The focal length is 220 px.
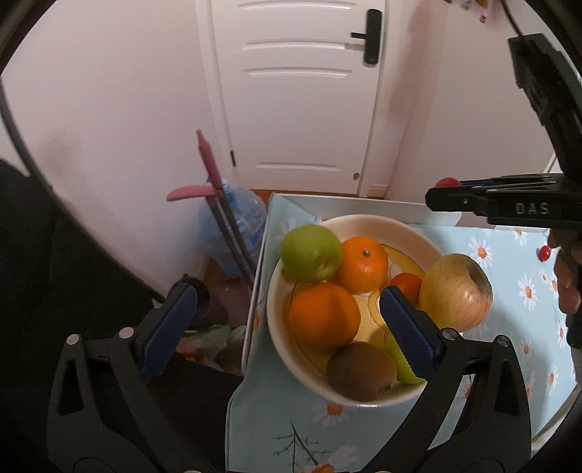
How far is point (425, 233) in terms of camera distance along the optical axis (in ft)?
0.868

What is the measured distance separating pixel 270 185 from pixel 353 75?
2.695 ft

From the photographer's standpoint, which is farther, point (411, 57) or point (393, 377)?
point (411, 57)

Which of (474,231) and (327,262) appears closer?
(327,262)

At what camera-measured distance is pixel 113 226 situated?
465 mm

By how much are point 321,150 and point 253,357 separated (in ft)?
3.768

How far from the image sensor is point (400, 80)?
0.790 metres

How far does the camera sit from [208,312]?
75.6 cm

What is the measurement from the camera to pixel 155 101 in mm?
563

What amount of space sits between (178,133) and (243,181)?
0.655 meters

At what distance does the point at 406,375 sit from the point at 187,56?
1.090m

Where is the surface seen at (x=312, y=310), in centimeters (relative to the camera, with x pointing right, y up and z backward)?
(1.7, -6.6, -15.9)

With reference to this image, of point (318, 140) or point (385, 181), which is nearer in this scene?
point (318, 140)

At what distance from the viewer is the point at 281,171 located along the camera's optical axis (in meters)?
1.302

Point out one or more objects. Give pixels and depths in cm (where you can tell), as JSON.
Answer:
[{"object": "cream bowl", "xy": [367, 220], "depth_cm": 24.4}, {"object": "blue daisy cloth", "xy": [509, 277]}, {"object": "yellow-brown apple", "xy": [457, 291], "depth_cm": 12.6}, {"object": "kiwi", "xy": [361, 370], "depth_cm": 12.5}, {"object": "green apple", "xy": [311, 251], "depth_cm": 17.2}, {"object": "small tangerine", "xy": [406, 286], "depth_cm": 18.7}]

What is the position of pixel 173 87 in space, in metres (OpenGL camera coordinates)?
(-0.431, 0.501, -0.641)

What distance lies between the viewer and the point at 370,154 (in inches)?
45.21

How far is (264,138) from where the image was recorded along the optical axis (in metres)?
1.134
